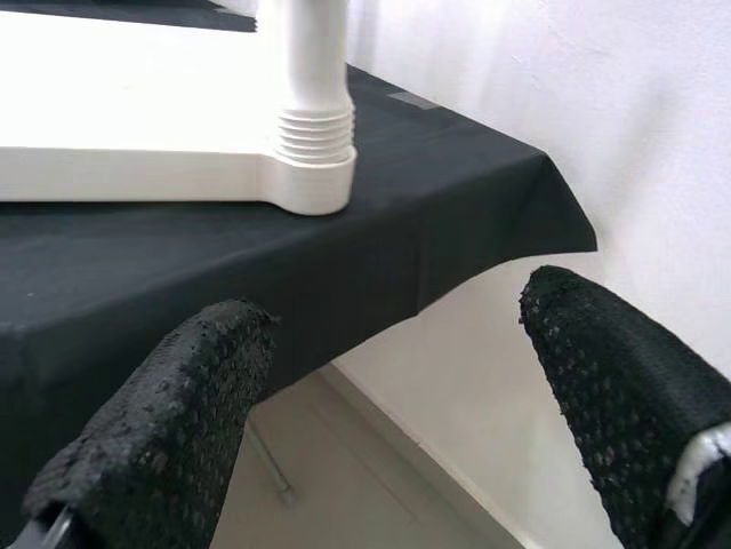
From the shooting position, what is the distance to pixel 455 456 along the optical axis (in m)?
0.839

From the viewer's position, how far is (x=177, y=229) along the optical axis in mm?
280

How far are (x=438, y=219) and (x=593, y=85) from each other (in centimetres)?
23.1

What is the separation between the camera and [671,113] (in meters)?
0.414

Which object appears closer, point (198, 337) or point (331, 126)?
point (198, 337)

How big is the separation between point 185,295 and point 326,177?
114 mm

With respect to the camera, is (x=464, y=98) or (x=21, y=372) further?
(x=464, y=98)

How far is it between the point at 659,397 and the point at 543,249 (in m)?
0.448

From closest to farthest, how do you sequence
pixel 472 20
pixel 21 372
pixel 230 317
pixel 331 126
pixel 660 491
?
pixel 660 491
pixel 230 317
pixel 21 372
pixel 331 126
pixel 472 20

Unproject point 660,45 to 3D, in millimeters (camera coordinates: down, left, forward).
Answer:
(-202, -257, 406)

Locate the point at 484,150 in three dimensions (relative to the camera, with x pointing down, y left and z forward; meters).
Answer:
(-0.122, -0.114, 0.459)

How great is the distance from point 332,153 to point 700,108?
33.1 centimetres

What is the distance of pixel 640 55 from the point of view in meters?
0.420

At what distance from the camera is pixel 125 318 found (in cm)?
23.0

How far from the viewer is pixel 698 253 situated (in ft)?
1.398

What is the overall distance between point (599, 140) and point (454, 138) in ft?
0.479

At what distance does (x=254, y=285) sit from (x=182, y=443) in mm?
221

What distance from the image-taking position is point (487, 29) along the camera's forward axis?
0.525 m

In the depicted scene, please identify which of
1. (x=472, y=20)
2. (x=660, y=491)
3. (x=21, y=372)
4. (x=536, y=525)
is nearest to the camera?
(x=660, y=491)

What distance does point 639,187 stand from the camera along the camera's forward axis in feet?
1.473

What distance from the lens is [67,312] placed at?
0.713 feet

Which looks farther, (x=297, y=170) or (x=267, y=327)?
(x=297, y=170)

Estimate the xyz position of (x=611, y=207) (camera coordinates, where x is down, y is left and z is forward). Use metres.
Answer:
(-0.068, -0.249, 0.474)
